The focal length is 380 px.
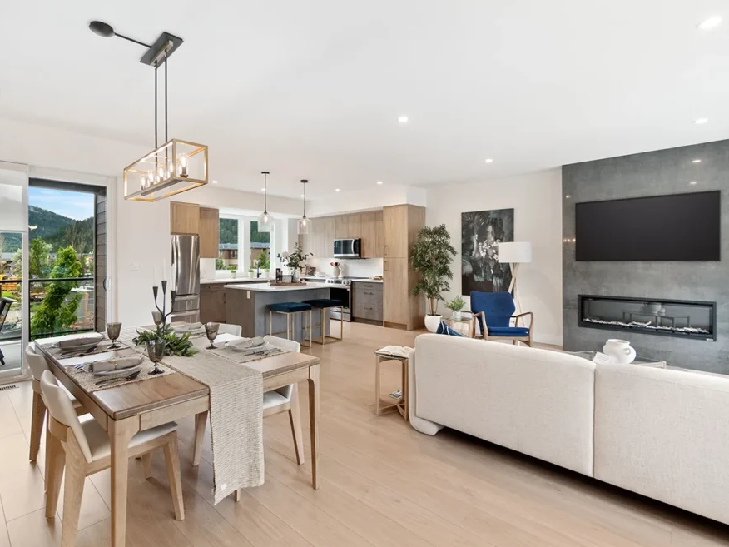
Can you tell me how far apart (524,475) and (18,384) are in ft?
15.8

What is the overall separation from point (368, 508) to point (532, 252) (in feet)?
17.1

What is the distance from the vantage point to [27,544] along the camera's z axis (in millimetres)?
1689

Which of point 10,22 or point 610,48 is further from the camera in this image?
point 610,48

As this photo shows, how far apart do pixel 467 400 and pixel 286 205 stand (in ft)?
21.7

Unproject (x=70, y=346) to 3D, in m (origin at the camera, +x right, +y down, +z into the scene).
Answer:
(-1.84, 0.46, 2.28)

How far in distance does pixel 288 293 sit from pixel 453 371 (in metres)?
3.62

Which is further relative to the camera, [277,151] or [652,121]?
[277,151]

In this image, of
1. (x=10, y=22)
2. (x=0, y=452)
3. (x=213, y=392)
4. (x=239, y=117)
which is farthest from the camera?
(x=239, y=117)

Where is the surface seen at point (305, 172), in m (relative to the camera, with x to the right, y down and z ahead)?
(-0.94, -1.60, 5.97)

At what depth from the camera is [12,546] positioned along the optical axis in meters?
1.68

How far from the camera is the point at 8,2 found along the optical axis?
1.93m

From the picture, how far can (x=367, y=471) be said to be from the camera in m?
2.40

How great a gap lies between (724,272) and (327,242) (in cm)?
653

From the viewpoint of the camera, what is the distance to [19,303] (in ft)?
12.9

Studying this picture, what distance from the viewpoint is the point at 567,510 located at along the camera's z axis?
2.10m

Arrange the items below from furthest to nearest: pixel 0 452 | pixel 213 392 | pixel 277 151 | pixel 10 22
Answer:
1. pixel 277 151
2. pixel 0 452
3. pixel 10 22
4. pixel 213 392

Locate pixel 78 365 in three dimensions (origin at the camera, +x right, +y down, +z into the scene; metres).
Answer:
(-1.56, 0.50, 1.99)

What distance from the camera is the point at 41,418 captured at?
2.28m

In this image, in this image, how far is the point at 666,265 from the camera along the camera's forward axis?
502cm

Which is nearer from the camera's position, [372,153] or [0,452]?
[0,452]

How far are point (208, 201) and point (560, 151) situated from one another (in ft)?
19.0

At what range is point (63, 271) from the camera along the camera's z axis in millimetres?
4395
